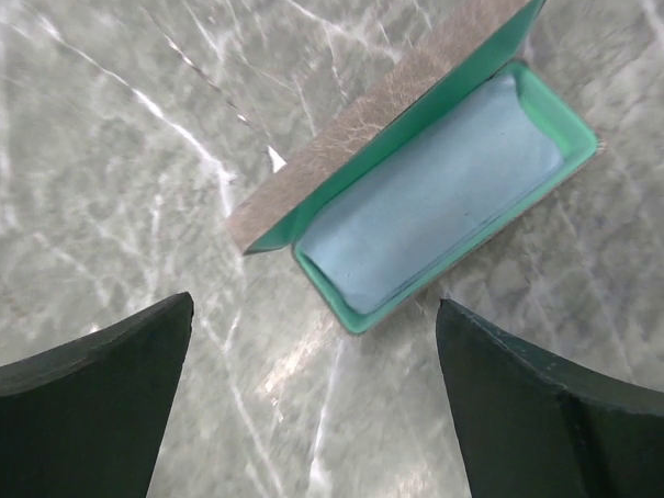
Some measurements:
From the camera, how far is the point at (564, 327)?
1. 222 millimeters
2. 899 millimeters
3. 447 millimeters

1

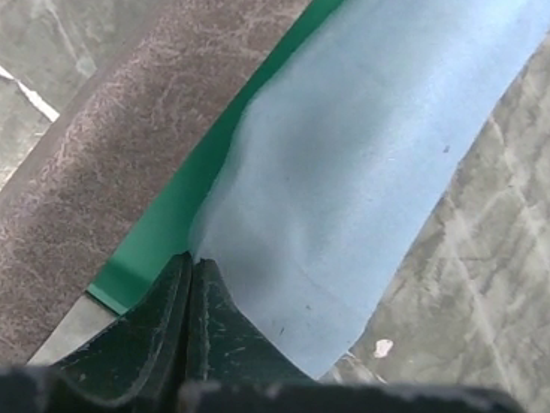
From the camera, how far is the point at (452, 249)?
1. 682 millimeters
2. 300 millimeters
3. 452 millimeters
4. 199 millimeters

4

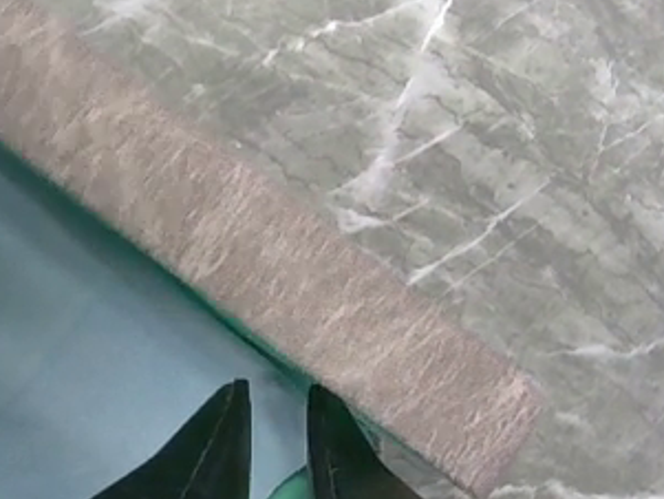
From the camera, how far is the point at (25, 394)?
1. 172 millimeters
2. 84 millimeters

1

